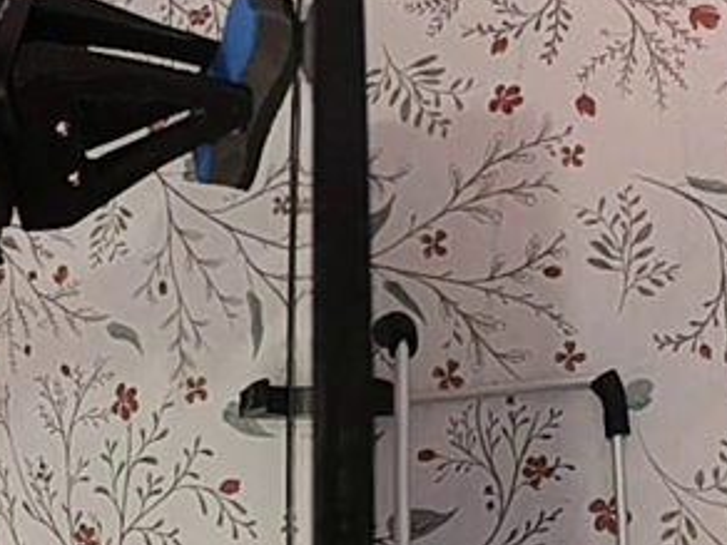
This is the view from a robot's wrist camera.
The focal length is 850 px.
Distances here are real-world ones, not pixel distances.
Length of the straight line joining the point at (x=561, y=379) and the point at (x=521, y=33)?
6.9 in

the point at (x=354, y=260) further from lens than the point at (x=521, y=33)
(yes/no)
no

Depth estimate for the point at (x=412, y=237), please.
15.7 in

Report the depth value at the point at (x=561, y=379).
13.7 in

What is the depth value of the point at (x=190, y=498)?
15.9 in

The point at (x=464, y=83) is less than 10 in from camera, true? (yes/no)
no

Quick one: depth of the point at (x=539, y=270)?
14.5 in

How far does the point at (x=412, y=237) sit from the point at (x=539, y=270)?
2.5 in

